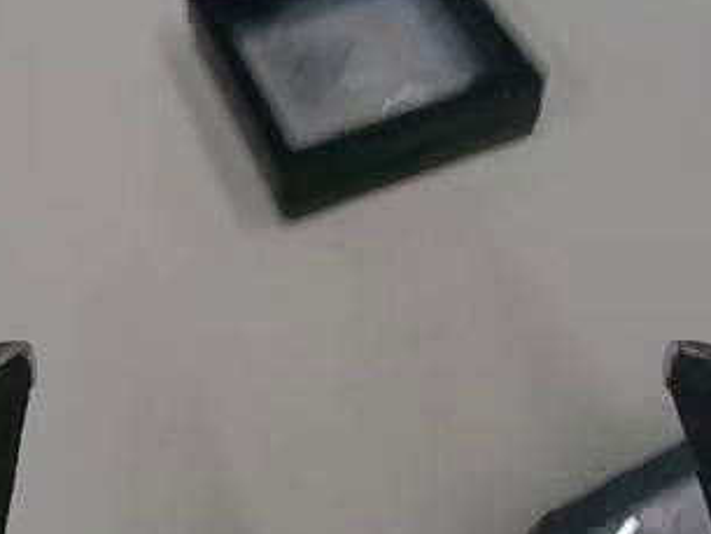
Give the 3D distance separating the point at 234,418 and the point at 367,89. In cm, please. Just the number. 9.6
what depth is the point at 285,211 at
In cm, please. Just the number. 21.6
Give me the direct distance from the point at 285,211 to the point at 313,101. In cm, please. Just the number. 3.7
Judging from the image, how far is the point at 418,1 from the point at 294,164, in cm? Just the number. 6.9
Camera-to-point at 367,89 range, in cm? Just the number. 24.0
I'd like the distance from the camera to the point at 294,164. In cm, please. Just the number. 20.9
In terms of distance from the camera, does the point at 234,418 exceed the point at 313,101? No
